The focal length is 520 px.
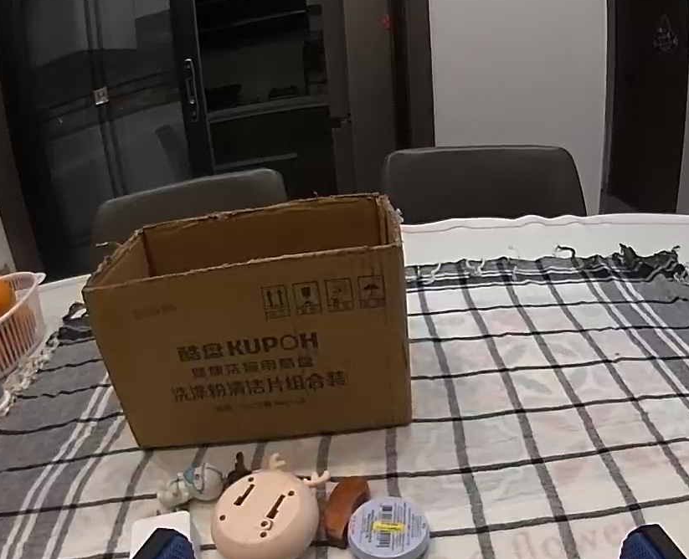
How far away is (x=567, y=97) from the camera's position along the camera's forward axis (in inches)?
59.44

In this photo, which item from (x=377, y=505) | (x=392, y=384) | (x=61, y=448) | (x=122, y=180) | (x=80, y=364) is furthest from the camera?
(x=122, y=180)

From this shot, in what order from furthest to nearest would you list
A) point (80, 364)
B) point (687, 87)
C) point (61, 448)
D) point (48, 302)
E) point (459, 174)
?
1. point (687, 87)
2. point (459, 174)
3. point (48, 302)
4. point (80, 364)
5. point (61, 448)

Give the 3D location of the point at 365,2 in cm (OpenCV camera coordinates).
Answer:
(4.3, -96.6, 160.5)

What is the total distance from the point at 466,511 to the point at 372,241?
0.253m

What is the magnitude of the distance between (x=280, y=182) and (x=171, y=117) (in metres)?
1.010

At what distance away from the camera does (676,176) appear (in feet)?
8.710

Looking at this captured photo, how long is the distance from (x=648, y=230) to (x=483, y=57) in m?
0.941

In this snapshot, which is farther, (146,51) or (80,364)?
(146,51)

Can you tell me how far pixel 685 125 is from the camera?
8.203 feet

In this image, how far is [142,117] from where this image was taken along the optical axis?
162.3cm

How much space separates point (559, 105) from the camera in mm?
1519

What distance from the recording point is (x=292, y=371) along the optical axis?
1.175 ft

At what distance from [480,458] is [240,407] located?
0.595ft

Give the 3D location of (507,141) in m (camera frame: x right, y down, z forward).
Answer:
(0.509, -0.462, 1.576)

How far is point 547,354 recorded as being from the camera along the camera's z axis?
0.456 metres

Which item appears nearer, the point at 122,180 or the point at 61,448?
the point at 61,448

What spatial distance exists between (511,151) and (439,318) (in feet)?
1.590

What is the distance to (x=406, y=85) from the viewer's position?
1.556 metres

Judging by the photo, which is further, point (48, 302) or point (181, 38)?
point (181, 38)

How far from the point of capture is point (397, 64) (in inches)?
63.59

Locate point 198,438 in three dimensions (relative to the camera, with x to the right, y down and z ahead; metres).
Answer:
(-0.118, 0.122, 0.386)

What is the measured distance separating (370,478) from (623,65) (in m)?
3.871
